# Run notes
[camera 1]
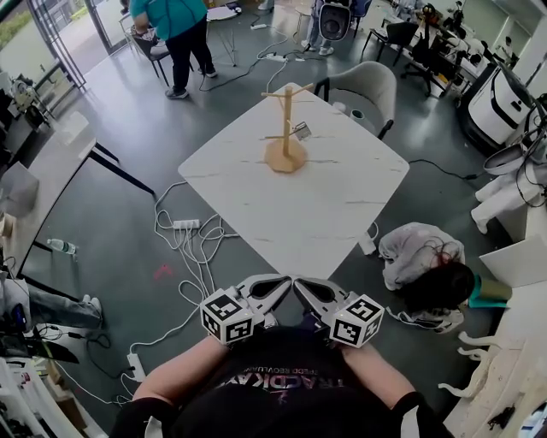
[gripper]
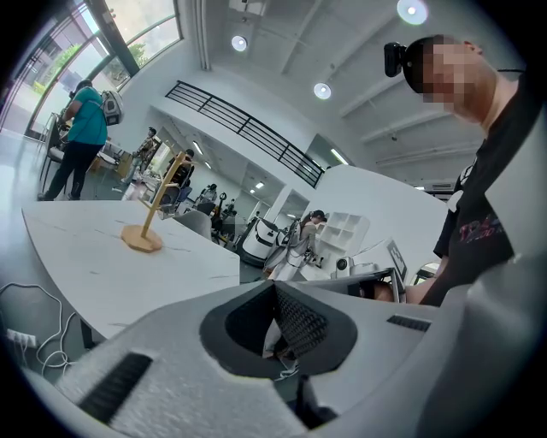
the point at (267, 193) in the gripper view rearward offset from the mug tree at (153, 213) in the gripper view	4.69 meters
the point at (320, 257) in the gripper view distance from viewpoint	2.41 meters
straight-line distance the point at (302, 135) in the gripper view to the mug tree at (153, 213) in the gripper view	4.62 meters
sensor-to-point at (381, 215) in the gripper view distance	1.86 meters
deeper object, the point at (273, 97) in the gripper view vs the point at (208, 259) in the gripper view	The point at (273, 97) in the gripper view
